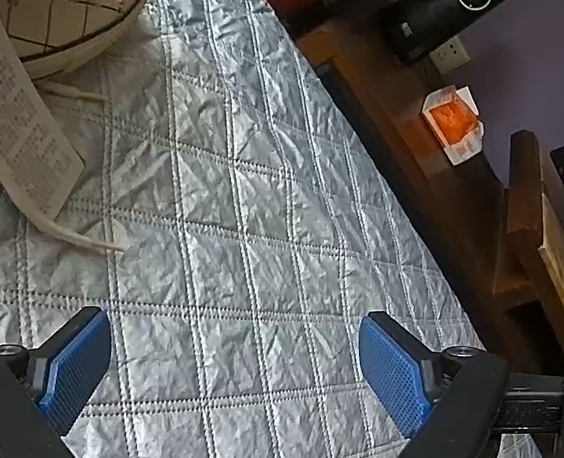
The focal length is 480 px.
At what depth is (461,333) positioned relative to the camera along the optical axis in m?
0.548

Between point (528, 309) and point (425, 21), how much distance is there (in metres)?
0.583

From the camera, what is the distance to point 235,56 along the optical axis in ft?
1.281

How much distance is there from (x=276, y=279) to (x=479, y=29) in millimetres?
940

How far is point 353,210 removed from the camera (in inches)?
17.70

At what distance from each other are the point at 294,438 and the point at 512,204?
2.674 ft

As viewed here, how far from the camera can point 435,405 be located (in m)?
0.085

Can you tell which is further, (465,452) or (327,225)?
(327,225)

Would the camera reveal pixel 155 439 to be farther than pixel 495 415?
Yes

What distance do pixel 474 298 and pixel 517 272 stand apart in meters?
0.098

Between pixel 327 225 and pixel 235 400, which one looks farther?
pixel 327 225

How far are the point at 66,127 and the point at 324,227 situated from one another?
208mm

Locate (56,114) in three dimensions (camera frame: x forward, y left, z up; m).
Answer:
(0.255, 0.111, 0.056)

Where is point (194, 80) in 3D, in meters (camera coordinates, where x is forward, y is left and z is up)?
(0.344, 0.055, 0.095)

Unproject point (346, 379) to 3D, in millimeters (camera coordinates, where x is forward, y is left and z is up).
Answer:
(379, -46, -105)

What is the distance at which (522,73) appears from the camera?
1.086 meters

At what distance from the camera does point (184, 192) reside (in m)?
0.313

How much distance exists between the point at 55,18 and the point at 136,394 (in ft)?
0.589

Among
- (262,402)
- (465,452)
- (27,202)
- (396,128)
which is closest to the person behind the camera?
(465,452)

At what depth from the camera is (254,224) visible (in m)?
0.351

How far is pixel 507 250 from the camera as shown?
1007 millimetres

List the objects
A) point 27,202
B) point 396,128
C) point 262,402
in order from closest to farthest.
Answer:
point 27,202
point 262,402
point 396,128

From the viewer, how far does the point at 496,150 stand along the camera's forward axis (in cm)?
121.1
